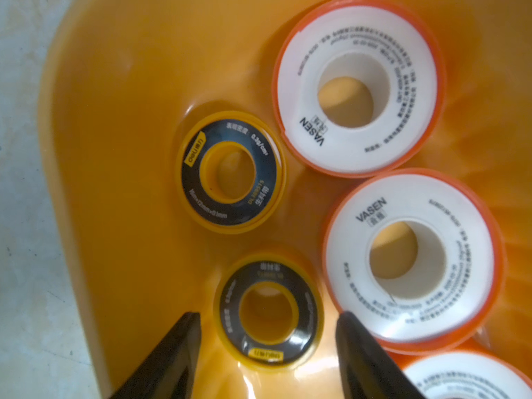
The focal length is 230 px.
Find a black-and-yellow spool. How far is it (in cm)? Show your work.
Position in the image: (230, 133)
Edges: (179, 190), (282, 154)
Apparent size = sqrt((282 - 179)**2 + (190 - 154)**2) = 109 px
Physical size ~ 5.3 cm
Distance = focal length * physical size / apparent size = 230 * 5.3 / 109 = 11.2 cm
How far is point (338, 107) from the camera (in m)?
0.12
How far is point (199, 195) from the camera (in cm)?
11.4
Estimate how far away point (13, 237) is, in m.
0.16
